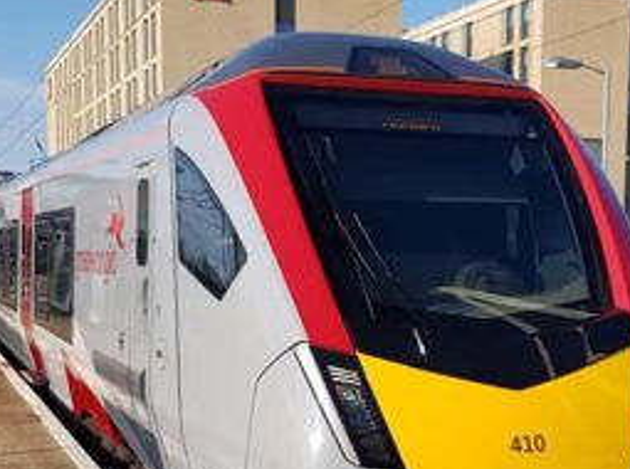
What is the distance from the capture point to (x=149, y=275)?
655 cm

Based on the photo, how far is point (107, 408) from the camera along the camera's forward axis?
8.15 meters

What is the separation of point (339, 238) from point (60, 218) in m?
5.92

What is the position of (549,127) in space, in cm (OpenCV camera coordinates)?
(120, -55, 584)

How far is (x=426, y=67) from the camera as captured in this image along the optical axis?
20.0 ft

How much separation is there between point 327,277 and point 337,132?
3.20 ft

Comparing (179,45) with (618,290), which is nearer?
(618,290)

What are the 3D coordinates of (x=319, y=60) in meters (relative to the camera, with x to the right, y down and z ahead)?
(0.03, -0.89, 6.01)

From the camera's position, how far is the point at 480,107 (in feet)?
19.1

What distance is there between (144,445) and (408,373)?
288 centimetres

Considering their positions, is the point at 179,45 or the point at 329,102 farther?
the point at 179,45

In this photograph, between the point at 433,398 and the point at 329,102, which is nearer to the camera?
the point at 433,398

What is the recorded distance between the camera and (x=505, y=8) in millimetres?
74774

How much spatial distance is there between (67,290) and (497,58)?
67793mm

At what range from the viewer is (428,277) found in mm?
5142

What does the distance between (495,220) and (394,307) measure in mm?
919

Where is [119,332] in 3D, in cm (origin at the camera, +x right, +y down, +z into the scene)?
(-124, 63, 739)

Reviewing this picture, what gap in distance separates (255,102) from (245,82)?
0.67ft

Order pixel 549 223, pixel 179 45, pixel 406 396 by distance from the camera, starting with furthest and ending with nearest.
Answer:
pixel 179 45
pixel 549 223
pixel 406 396

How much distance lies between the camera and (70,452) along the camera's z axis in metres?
9.45

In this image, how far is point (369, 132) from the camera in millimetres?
5572

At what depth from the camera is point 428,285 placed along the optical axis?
5103mm

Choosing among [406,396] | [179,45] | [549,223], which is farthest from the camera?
[179,45]
